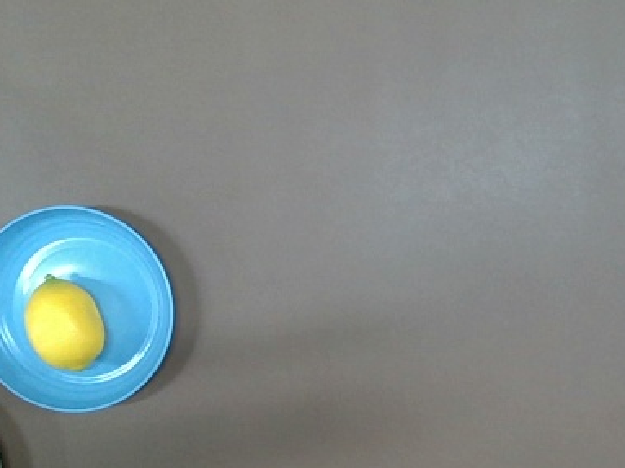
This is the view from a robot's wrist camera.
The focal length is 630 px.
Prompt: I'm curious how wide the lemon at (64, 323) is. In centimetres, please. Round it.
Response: 8cm

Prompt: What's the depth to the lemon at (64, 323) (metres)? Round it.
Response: 0.56m

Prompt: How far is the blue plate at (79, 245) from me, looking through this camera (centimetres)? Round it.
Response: 61cm

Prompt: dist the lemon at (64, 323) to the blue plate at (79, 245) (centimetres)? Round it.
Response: 9cm

